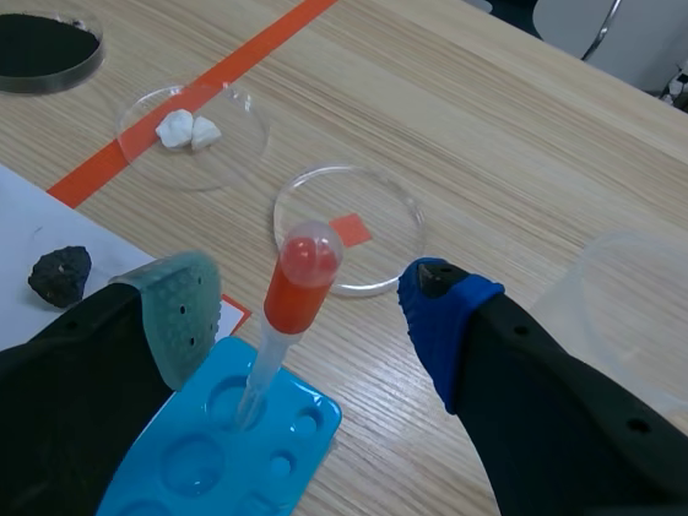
Which lies at a shorter distance from the camera: pixel (87, 313) or the blue rack @ (190, 472)?
pixel (87, 313)
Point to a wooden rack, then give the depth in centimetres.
Not in this picture
